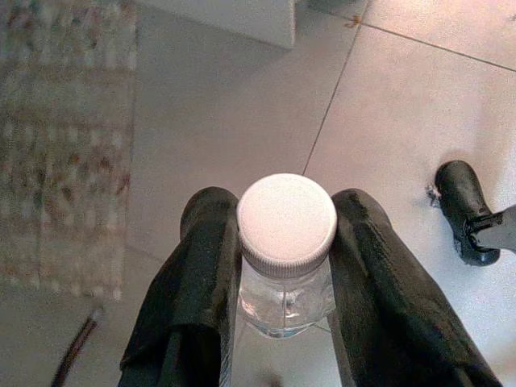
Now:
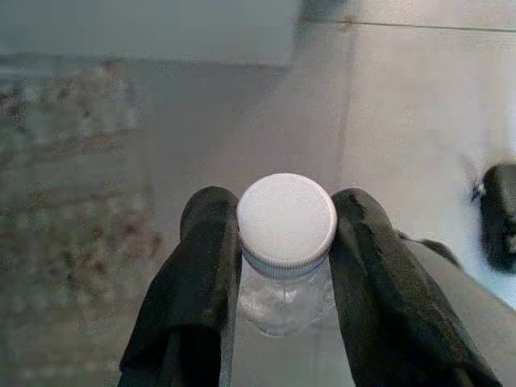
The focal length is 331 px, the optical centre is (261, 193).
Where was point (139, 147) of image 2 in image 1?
[132, 89]
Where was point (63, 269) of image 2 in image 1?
[33, 185]
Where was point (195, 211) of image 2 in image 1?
on the gripper
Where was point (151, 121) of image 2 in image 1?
[150, 67]
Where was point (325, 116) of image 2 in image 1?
[310, 103]
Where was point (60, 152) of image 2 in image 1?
[59, 75]
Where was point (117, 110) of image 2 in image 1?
[122, 48]
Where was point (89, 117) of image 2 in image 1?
[95, 49]
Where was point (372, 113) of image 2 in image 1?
[354, 111]
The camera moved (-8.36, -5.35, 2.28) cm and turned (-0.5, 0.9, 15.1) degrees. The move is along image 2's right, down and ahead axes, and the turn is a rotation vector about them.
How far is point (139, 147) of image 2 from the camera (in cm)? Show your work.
In image 1: (132, 89)
Lens distortion: small
With the camera's turn undone = (132, 89) rotated by (0.5, -0.9, -15.1) degrees = (102, 123)
Disparity in x = 102 - 139 = -37 px
Pixels from centre = 102 - 261 = -159 px
Depth = (focal length * move right - pixels from centre * move ahead) / disparity = (331 * (-8.36) - (-159) * 2.28) / (-37) = (-2767.16 - (-362.52)) / (-37) = -2404.64 / (-37) = 65.0 cm
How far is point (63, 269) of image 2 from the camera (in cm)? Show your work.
In image 1: (33, 185)
Lens distortion: small
With the camera's turn undone = (33, 185) rotated by (0.5, -0.9, -15.1) degrees = (31, 243)
Disparity in x = 31 - 63 = -32 px
Pixels from centre = 31 - 261 = -230 px
Depth = (focal length * move right - pixels from centre * move ahead) / disparity = (331 * (-8.36) - (-230) * 2.28) / (-32) = (-2767.16 - (-524.4)) / (-32) = -2242.76 / (-32) = 70.1 cm
